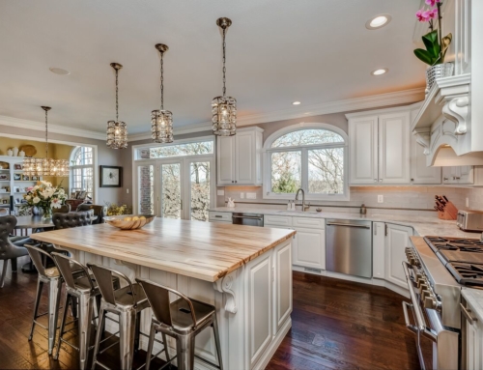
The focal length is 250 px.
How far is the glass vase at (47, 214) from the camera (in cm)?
415.6
